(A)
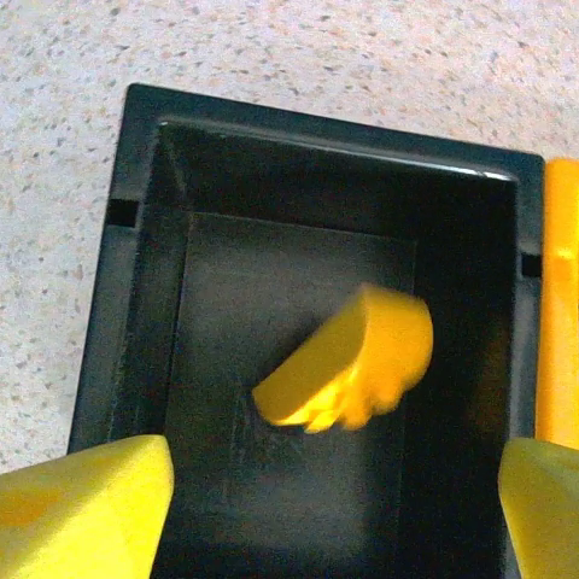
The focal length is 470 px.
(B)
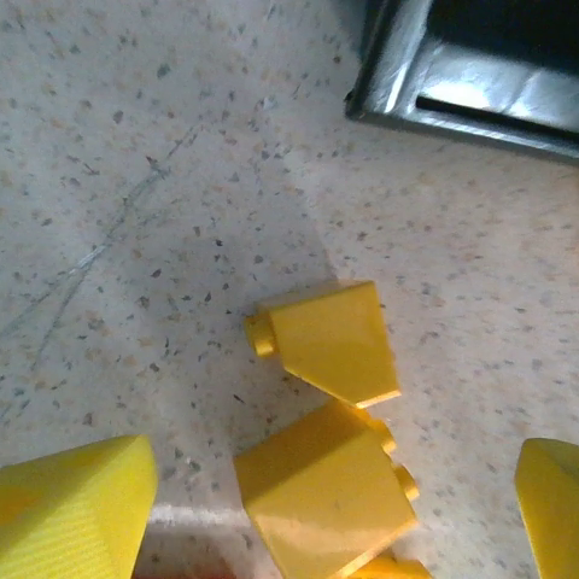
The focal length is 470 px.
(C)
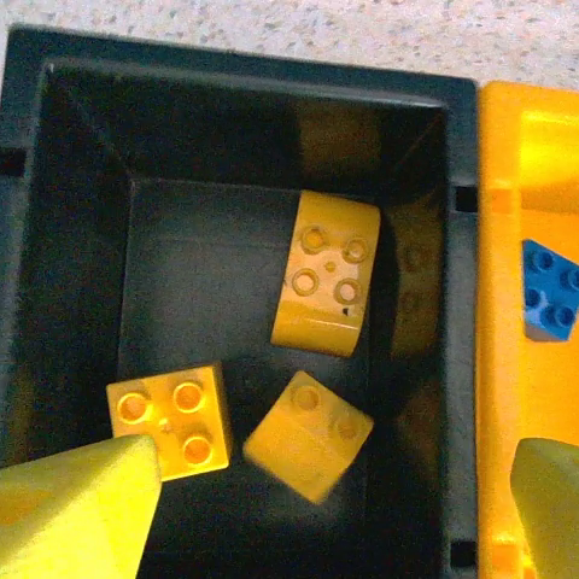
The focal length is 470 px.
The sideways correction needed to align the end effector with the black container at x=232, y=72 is 2.7 centimetres to the left.
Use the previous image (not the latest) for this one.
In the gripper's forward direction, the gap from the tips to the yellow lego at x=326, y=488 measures 1.7 centimetres.
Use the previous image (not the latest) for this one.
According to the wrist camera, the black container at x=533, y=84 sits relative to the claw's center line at 6.5 centimetres up.
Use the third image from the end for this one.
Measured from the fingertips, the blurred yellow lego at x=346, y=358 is 6.2 centimetres away.
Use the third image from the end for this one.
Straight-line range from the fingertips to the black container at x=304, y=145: 8.3 centimetres.
